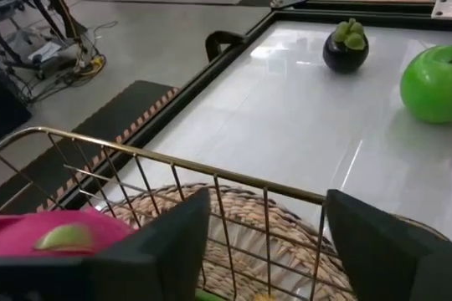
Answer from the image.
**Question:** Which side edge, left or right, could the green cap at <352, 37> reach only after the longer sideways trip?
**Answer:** Left

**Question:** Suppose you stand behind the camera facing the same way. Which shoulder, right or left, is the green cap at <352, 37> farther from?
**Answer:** Left

